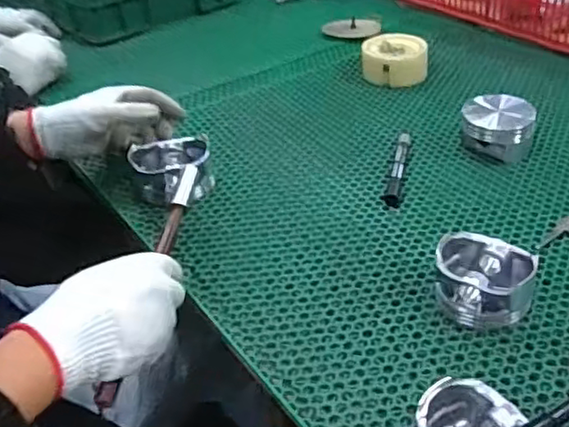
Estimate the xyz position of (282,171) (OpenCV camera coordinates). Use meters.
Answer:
(0.001, -0.049, 0.756)

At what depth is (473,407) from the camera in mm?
441

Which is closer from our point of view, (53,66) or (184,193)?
(184,193)

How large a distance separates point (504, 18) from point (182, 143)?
580mm

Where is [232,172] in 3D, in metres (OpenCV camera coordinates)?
(-0.057, -0.048, 0.761)

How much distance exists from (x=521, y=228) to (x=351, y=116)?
307 mm

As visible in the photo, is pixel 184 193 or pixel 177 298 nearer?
pixel 177 298

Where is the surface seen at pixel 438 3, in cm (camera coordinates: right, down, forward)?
(28.0, -37.8, 110.7)

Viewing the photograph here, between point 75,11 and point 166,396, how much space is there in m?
0.727

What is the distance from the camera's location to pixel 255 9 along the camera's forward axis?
3.972ft

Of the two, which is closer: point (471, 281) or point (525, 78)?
point (471, 281)

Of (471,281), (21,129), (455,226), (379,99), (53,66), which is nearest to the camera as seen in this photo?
(471,281)

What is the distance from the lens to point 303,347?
535 millimetres

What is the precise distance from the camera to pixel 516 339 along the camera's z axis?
1.657ft

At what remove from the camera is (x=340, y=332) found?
1.782 ft

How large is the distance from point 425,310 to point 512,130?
0.914ft

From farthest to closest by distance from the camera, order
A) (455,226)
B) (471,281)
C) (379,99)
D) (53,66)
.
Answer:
1. (53,66)
2. (379,99)
3. (455,226)
4. (471,281)

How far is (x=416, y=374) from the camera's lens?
0.494 meters

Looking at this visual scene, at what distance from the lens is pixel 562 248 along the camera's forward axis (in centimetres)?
58.1

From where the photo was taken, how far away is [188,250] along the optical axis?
0.656m

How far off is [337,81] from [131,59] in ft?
1.155

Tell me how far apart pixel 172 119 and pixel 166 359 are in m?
0.290

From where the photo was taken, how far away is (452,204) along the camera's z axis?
66.2 centimetres
